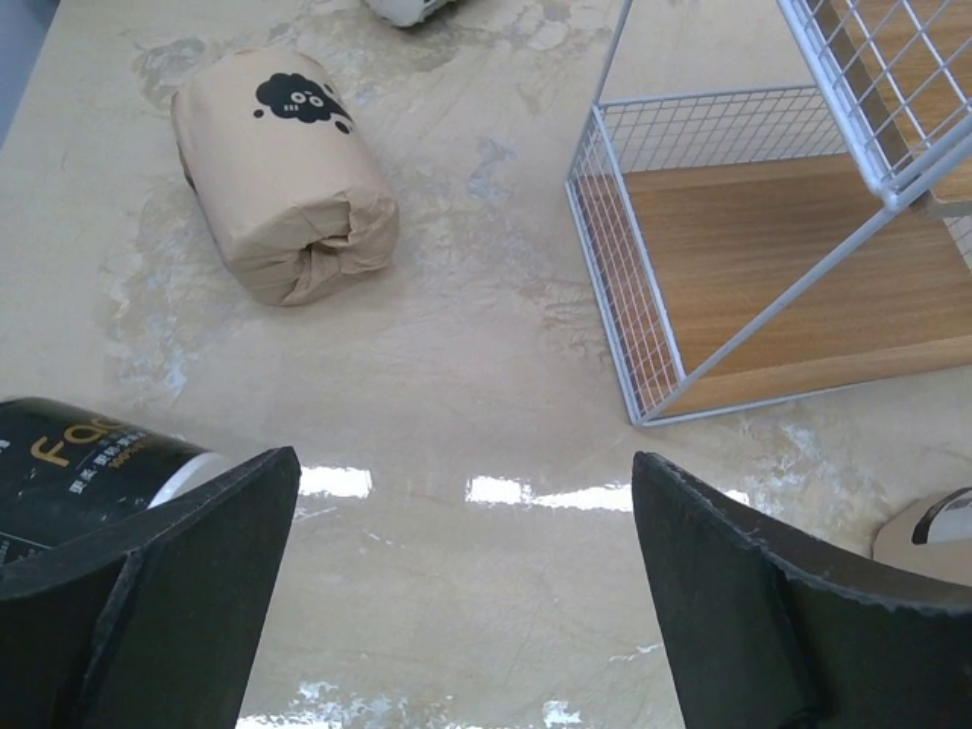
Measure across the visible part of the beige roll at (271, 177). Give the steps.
Actual size ≈ 9.9 cm
Endpoints: (204, 211), (359, 134)
Size in pixels = √((359 - 204)² + (211 - 134)²) = 173 px
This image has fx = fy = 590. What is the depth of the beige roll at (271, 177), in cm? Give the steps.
Distance from the camera = focal length · actual size / size in pixels = 590 · 9.9 / 173 = 33.8 cm
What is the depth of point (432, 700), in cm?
32.5
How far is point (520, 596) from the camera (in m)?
0.349
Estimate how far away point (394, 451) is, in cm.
37.0
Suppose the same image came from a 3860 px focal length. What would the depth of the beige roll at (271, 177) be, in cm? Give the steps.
Distance from the camera = focal length · actual size / size in pixels = 3860 · 9.9 / 173 = 220.9 cm
